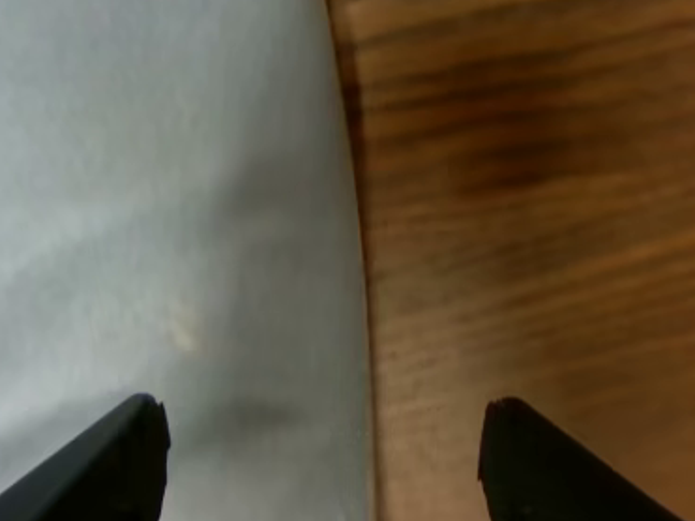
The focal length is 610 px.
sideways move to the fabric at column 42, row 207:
left: 6.8 cm
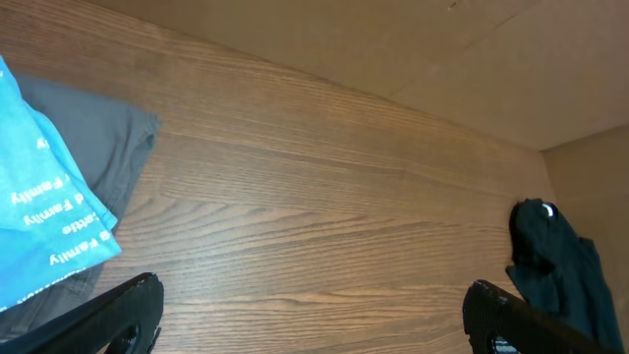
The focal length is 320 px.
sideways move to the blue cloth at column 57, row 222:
left: 22.1 cm
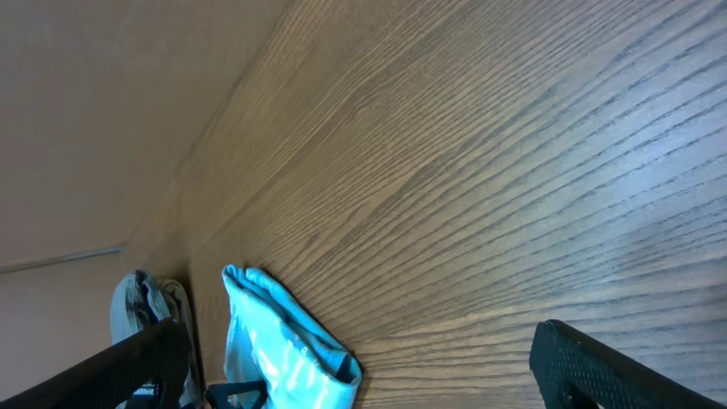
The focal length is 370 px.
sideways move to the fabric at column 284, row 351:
left: 8.3 cm
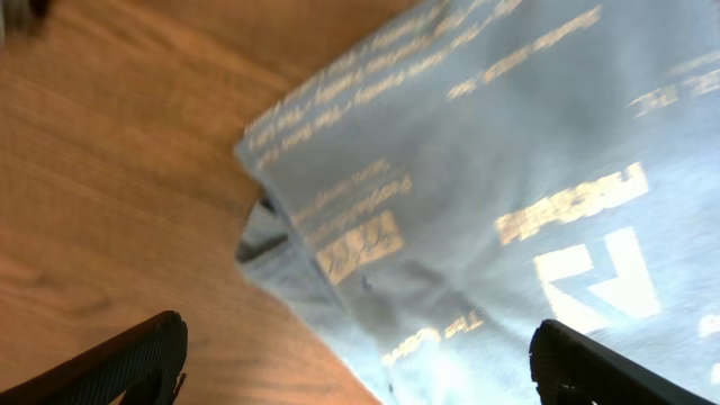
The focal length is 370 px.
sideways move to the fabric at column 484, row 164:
right: 5.8 cm
